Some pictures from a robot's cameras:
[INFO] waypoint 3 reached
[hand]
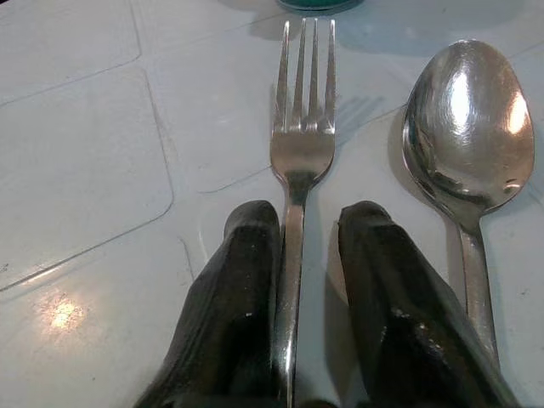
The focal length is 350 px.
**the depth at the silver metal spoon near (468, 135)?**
111 millimeters

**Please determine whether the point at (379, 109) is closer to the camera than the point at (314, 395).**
No

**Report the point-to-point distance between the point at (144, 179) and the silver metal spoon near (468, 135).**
112 millimeters

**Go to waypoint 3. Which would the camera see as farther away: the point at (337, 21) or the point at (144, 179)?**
The point at (337, 21)

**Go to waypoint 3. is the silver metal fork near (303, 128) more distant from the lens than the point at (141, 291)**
Yes

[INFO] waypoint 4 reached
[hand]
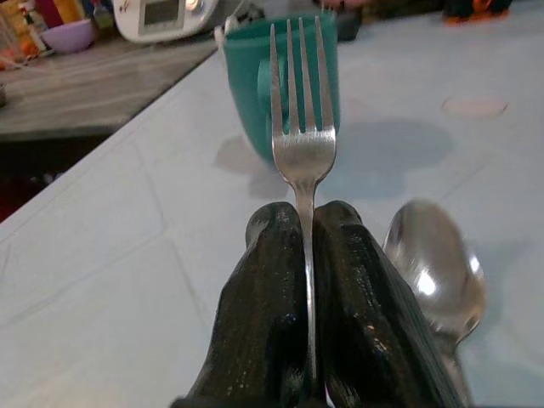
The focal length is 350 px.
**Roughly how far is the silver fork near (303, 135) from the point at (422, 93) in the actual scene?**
260 millimeters

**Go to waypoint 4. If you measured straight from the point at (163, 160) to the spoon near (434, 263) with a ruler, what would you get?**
249 millimeters

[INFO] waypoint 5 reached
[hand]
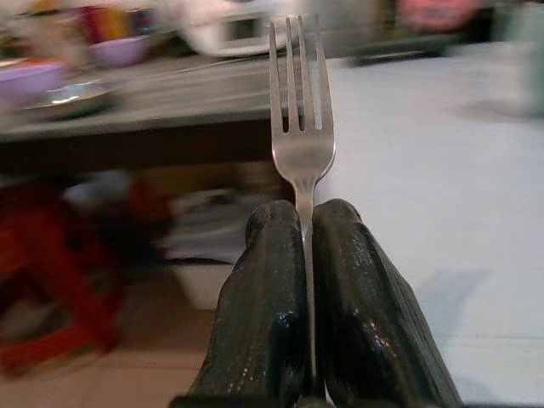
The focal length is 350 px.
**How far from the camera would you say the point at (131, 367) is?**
939 millimeters

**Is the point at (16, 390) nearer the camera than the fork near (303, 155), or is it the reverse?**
The fork near (303, 155)

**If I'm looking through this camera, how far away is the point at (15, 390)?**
927 millimeters

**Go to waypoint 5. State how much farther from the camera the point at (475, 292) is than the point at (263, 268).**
100 millimeters

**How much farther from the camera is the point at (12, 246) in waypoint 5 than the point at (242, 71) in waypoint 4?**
604 millimeters

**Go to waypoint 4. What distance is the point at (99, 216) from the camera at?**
260 millimeters

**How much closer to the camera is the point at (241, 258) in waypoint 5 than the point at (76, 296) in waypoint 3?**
26 millimeters

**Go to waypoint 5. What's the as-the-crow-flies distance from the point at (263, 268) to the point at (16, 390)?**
1213 millimeters

